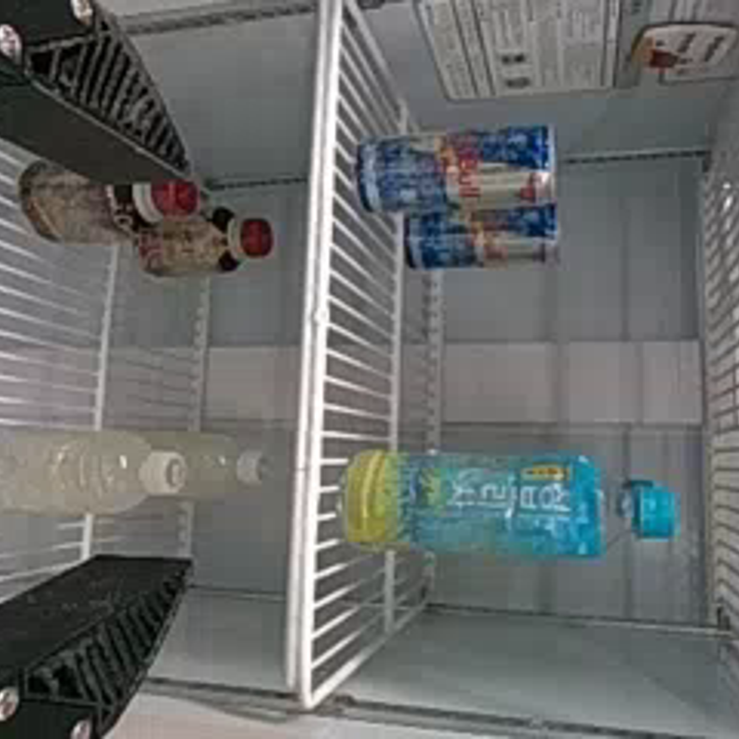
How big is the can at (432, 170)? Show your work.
Physical span ≈ 13.0 cm
Opposite edges: (357, 174), (554, 165)
Span in pixels = √((554 − 357)² + (174 − 165)²) = 197 px
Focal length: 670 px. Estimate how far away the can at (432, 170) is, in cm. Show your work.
Depth = focal length × physical span ÷ span in pixels = 670 × 13.0 ÷ 197 = 44.2 cm
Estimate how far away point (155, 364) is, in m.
0.741
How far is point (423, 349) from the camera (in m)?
0.717
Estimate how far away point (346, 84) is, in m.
0.448
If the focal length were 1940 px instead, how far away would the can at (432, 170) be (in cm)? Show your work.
Depth = focal length × physical span ÷ span in pixels = 1940 × 13.0 ÷ 197 = 128.0 cm
